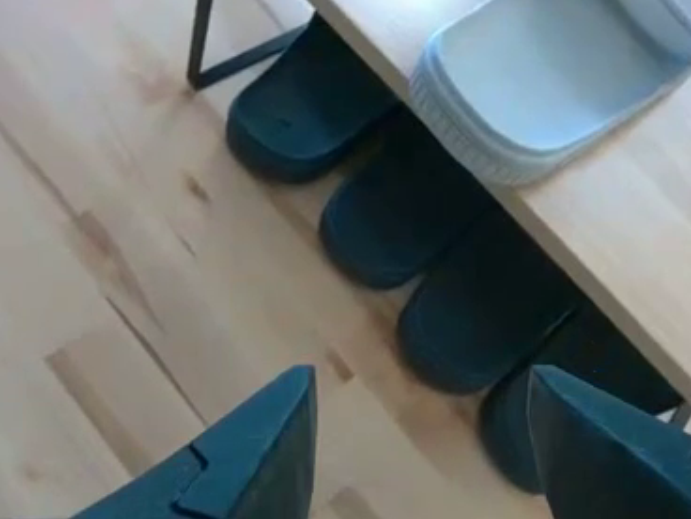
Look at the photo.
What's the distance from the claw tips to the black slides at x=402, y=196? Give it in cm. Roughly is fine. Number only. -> 31
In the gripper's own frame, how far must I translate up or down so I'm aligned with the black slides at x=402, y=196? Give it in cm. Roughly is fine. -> down by 3
